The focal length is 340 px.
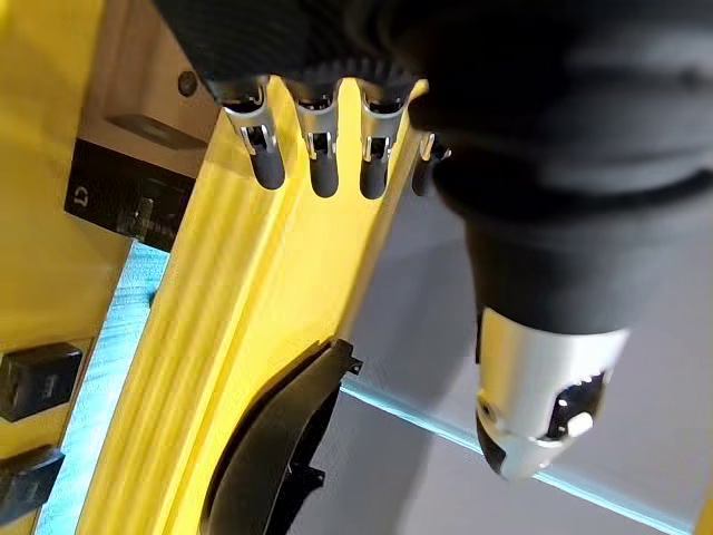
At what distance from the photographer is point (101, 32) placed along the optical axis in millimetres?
434

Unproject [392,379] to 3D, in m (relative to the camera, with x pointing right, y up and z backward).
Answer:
(0.071, -0.270, -0.879)

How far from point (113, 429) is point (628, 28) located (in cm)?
25.9

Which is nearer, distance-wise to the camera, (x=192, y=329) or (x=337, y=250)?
(x=192, y=329)

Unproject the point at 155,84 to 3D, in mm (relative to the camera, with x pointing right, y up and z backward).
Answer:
(-269, 245, -431)

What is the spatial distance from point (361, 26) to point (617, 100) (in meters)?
0.046

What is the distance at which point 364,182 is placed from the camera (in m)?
0.149

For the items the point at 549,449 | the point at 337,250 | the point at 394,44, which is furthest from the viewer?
the point at 337,250

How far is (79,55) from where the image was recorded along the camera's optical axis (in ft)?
1.382

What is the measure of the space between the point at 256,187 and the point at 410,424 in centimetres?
83.5

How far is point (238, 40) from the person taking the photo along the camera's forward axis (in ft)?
0.227

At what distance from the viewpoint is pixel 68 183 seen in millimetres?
457

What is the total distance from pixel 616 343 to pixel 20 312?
2.153 feet

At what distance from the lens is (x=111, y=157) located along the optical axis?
1.465 ft

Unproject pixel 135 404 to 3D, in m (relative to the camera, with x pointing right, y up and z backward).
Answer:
(-0.128, -0.071, -0.186)

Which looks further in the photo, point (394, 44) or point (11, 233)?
point (11, 233)

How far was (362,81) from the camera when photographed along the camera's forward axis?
0.088 meters

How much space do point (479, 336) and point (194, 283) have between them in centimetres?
14.6

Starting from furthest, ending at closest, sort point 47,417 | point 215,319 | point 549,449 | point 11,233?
point 47,417
point 11,233
point 215,319
point 549,449

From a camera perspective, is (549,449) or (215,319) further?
(215,319)

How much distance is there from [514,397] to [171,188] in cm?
48.1

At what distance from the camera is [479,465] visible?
33.01 inches

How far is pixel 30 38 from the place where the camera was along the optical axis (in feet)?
1.198
